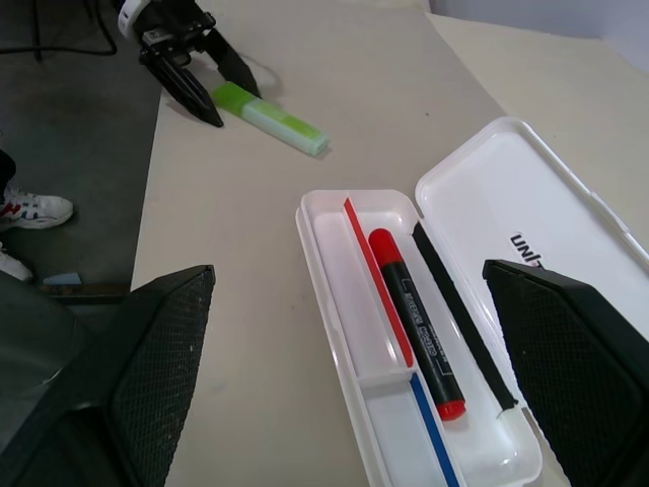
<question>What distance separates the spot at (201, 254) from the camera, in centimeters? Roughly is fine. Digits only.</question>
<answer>26</answer>
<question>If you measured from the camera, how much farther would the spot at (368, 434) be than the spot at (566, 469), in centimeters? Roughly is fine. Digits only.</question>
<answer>12</answer>
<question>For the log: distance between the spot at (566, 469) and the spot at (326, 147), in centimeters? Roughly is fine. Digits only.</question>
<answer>31</answer>
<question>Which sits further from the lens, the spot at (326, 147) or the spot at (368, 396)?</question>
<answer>spot at (326, 147)</answer>
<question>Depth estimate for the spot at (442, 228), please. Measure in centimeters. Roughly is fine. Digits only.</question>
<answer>29</answer>
